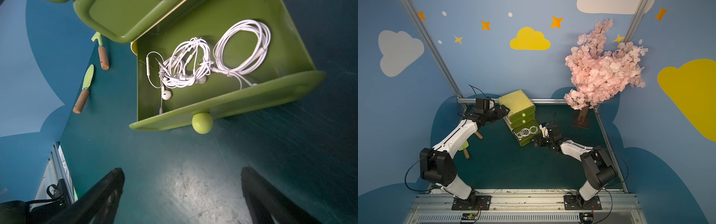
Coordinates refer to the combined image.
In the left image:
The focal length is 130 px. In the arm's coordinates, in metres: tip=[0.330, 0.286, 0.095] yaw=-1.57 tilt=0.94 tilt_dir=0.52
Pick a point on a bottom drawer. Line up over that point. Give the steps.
Bottom drawer: pixel (290, 49)
Where the gripper would land: (215, 167)
Error right in the image ≈ 0.093 m
Error up in the image ≈ 0.109 m
Image right, in the arm's axes = (cos(yaw), sin(yaw)) = (cos(-1.57), sin(-1.57)) = (0.001, -1.000)
Image up, in the arm's axes = (-sin(yaw), cos(yaw)) = (1.000, 0.001)
Move = error right × image right + error up × image up = 0.093 × (0.001, -1.000) + 0.109 × (1.000, 0.001) = (0.109, -0.093) m
Target = tip + move = (0.330, 0.286) + (0.109, -0.093) = (0.439, 0.193) m
Distance to move = √(0.109² + (-0.093)²) = 0.143 m
Already lined up (within 0.02 m)? 0.143 ≥ 0.02, so no
